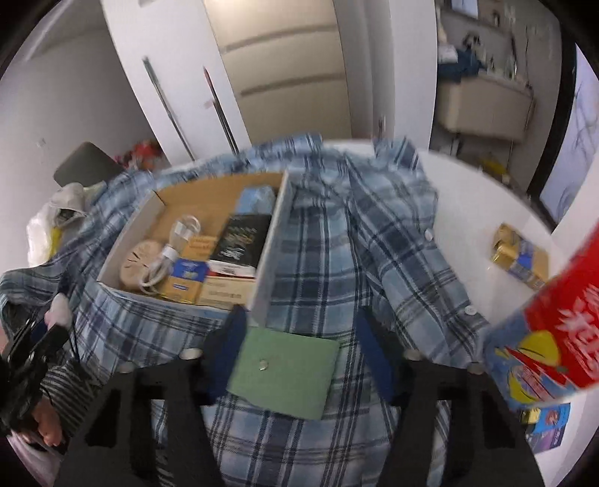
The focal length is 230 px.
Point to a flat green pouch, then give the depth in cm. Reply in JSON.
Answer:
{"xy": [284, 367], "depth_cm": 17.1}

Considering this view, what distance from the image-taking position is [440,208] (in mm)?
252

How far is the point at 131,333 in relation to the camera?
214mm

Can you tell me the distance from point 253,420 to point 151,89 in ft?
6.312

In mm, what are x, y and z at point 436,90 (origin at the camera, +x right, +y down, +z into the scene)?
(762, -887, 872)

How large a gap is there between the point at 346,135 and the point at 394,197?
97.9 centimetres

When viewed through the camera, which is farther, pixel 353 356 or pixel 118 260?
pixel 118 260

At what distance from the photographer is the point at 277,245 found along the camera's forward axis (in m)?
0.235

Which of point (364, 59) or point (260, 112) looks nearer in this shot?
point (260, 112)

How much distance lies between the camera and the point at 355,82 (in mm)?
1192

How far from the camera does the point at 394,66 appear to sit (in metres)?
0.762

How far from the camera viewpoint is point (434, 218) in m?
0.239

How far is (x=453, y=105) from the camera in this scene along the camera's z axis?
0.841 metres

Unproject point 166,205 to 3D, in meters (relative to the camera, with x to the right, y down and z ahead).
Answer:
(-0.229, -0.077, 0.345)

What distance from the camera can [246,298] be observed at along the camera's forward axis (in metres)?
0.193

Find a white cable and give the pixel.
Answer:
(164, 255)

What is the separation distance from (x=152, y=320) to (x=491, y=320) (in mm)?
367

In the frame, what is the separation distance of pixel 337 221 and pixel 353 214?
20 millimetres

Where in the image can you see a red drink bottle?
(553, 337)

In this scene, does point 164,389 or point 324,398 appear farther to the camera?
point 324,398
